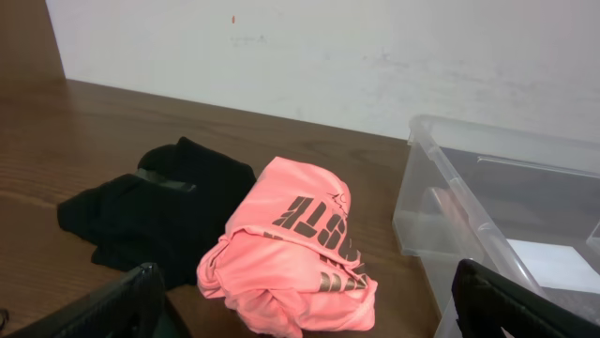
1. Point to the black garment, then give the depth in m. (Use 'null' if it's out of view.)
(154, 211), 0.27 m
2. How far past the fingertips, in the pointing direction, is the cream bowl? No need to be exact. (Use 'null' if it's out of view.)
null
